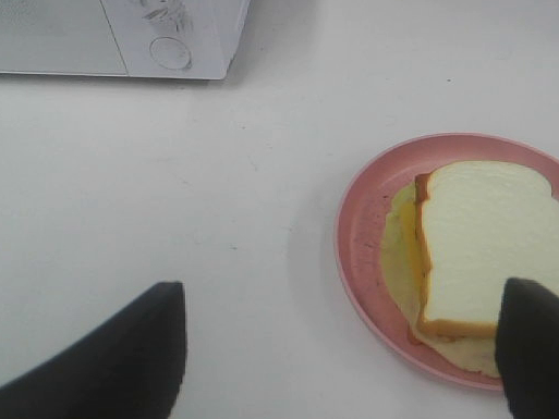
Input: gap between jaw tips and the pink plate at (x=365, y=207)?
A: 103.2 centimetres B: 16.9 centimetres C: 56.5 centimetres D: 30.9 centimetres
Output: D: 30.9 centimetres
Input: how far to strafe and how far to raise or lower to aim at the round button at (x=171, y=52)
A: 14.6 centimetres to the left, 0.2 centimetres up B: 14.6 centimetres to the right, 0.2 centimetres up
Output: A: 14.6 centimetres to the left, 0.2 centimetres up
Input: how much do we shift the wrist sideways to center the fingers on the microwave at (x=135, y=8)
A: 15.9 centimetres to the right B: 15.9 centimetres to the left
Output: B: 15.9 centimetres to the left
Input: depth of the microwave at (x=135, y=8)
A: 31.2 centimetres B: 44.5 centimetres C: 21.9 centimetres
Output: B: 44.5 centimetres
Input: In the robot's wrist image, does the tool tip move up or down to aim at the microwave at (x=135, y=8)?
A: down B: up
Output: B: up
